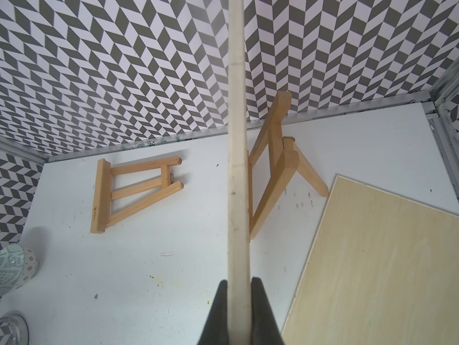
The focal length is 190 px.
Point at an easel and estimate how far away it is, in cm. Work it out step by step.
Location: (102, 220)
Endpoints: (94, 196), (173, 193)
Size in pixels = sqrt((173 - 94)**2 + (196 - 193)**2) = 79 px
Real size ~ 21.6 cm
Depth = focal length * real size / size in pixels = 190 * 21.6 / 79 = 51.9 cm
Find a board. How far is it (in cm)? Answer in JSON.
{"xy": [395, 281], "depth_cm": 34.0}
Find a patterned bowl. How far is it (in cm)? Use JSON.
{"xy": [14, 265], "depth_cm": 49.6}
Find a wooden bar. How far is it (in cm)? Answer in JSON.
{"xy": [129, 191], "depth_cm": 52.9}
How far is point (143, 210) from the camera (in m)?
0.509
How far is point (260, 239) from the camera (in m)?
0.417
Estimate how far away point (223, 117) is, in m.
0.501
